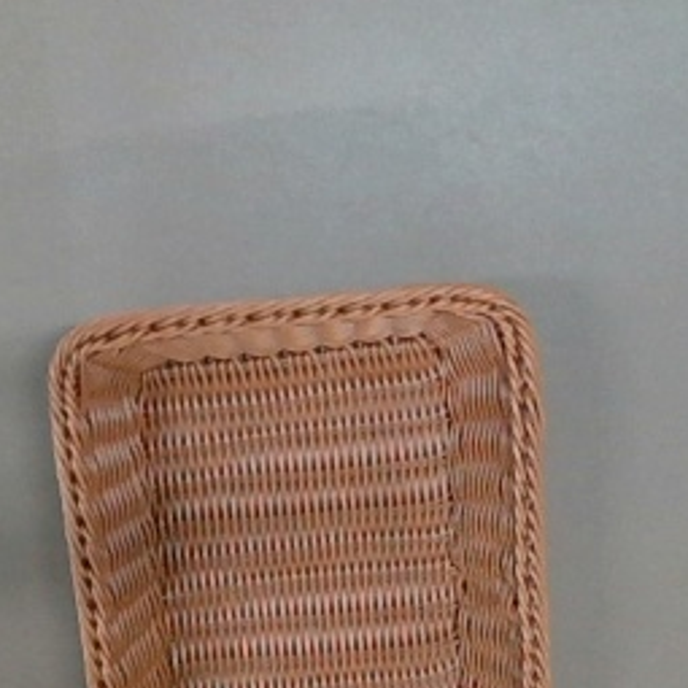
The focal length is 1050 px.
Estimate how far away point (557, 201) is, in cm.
55.6
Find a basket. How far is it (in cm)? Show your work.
Pixel: (300, 481)
Edge pixels: (81, 624), (541, 584)
Span in the image = sqrt((541 - 81)^2 + (624 - 584)^2) = 462 px
Actual span ≈ 23.9 cm
Depth = focal length * actual span / span in the image = 1050 * 23.9 / 462 = 54.3 cm
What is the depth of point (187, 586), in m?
0.592
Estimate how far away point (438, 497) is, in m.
0.583
